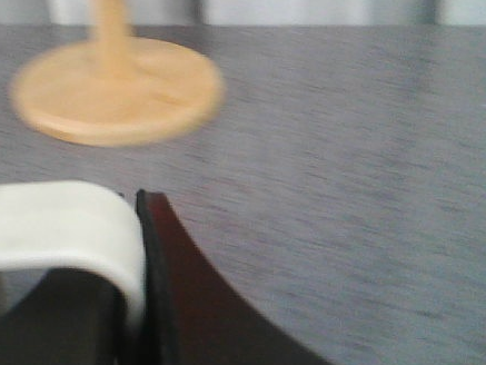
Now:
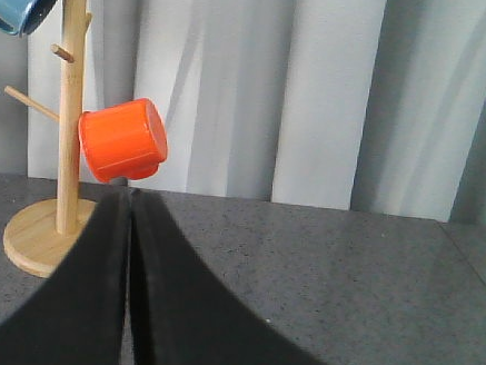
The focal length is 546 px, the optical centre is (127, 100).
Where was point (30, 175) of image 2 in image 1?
[59, 22]
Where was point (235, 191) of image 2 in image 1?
[380, 18]
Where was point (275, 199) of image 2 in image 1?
[447, 21]
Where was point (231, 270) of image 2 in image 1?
[413, 115]
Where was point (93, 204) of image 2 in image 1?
[156, 42]
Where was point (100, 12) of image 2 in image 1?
out of view
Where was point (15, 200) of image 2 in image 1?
[35, 51]
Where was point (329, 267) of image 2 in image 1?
out of view
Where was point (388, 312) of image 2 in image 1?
out of view
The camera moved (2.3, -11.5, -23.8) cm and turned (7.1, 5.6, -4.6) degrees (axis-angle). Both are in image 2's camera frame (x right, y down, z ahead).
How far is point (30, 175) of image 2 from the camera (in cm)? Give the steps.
Same point in image 1: (59, 22)
Lens distortion: small
Corrected for the turn = (59, 22) rotated by (-7.1, -5.6, 4.6) degrees = (9, 82)
Parallax in y = 82 - 175 = -93 px
Pixels from centre = 82 - 100 = -18 px
Depth = (focal length * move down - pixels from centre * move ahead) / parallax = (546 * (-11.5) - (-18) * (-23.8)) / (-93) = (-6279 - 428.4) / (-93) = -6707.4 / (-93) = 72.1 cm
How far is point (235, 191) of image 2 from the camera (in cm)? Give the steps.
Same point in image 1: (380, 18)
Lens distortion: small
Corrected for the turn = (380, 18) rotated by (-7.1, -5.6, 4.6) degrees = (319, 106)
Parallax in y = 106 - 191 = -85 px
Pixels from centre = 106 - 100 = 6 px
Depth = (focal length * move down - pixels from centre * move ahead) / parallax = (546 * (-11.5) - 6 * (-23.8)) / (-85) = (-6279 - (-142.8)) / (-85) = -6136.2 / (-85) = 72.2 cm
